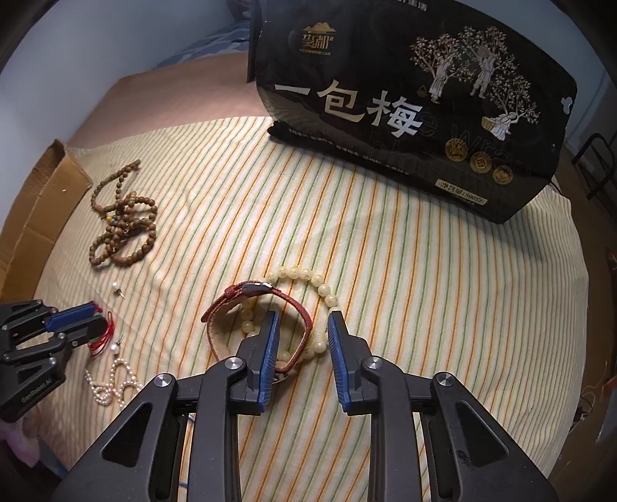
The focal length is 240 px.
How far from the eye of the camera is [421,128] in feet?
0.420

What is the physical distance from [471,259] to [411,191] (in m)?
0.070

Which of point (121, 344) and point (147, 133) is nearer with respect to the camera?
point (121, 344)

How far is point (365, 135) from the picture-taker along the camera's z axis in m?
0.152

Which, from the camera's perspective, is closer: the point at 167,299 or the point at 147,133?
the point at 167,299

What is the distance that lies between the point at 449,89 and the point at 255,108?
210mm

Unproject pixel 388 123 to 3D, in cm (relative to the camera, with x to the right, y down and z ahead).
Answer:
(5.9, -9.2, 13.8)

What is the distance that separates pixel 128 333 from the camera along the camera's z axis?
138 millimetres

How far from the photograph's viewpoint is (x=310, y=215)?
0.539ft

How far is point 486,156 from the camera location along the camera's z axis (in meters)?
0.114

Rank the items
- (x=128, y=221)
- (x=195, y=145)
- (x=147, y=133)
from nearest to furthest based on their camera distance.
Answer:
(x=128, y=221) < (x=195, y=145) < (x=147, y=133)

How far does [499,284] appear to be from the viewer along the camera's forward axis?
0.134 meters

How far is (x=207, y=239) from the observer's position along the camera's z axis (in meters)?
0.163

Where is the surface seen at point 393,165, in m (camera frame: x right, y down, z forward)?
(0.068, -0.069, 0.161)

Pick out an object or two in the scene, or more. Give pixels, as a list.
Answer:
- red watch strap (297, 309)

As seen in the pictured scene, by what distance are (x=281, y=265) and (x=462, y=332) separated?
130mm

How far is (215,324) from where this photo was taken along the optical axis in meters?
0.139

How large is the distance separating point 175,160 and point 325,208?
0.163m
